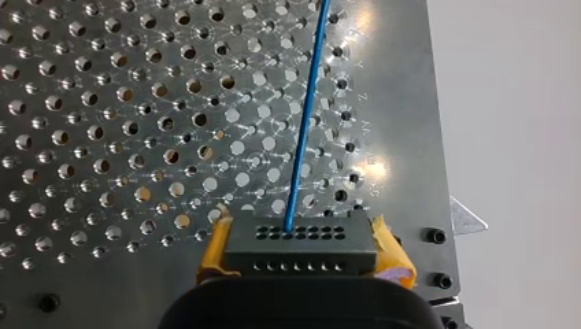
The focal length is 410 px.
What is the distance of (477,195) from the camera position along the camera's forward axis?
11.55 inches

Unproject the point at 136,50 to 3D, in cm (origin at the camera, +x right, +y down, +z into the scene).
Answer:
(-9.2, -7.4, 24.3)

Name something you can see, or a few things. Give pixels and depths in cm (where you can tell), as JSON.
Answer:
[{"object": "black connector", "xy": [302, 237]}, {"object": "blue cable", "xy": [306, 117]}, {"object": "perforated table", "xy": [103, 137], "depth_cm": 24.4}]

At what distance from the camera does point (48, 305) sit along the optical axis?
0.800 ft

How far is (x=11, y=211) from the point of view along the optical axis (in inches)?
9.44

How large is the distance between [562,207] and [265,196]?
0.723 feet

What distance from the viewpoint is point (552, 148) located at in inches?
11.77

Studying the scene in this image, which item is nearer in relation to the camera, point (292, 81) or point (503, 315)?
point (292, 81)

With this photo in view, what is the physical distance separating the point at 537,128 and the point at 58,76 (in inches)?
12.45

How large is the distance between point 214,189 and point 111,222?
0.207ft

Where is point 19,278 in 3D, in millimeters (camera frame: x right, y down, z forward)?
(-160, 60, 242)

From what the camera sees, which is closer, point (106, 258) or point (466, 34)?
point (106, 258)

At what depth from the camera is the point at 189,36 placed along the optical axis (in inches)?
9.70

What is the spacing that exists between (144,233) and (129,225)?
0.010 meters

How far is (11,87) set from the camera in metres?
0.236

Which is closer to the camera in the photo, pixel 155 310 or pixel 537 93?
pixel 155 310

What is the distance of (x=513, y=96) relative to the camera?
11.44 inches

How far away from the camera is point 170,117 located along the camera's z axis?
24.7 cm
